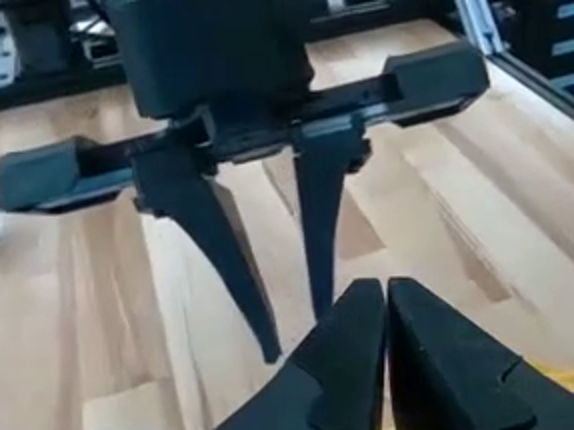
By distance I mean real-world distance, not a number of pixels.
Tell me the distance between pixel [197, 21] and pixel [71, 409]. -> Just about 7.9 inches.
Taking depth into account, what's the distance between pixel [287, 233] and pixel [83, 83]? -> About 11.3 inches, straight-line.
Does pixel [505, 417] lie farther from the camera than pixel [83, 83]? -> Nope.
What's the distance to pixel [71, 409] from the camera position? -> Roughly 12.3 inches.
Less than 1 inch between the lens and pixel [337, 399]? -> Nope.
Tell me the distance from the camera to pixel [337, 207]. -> That's 9.3 inches.
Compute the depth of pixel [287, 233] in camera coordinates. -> About 15.6 inches from the camera.
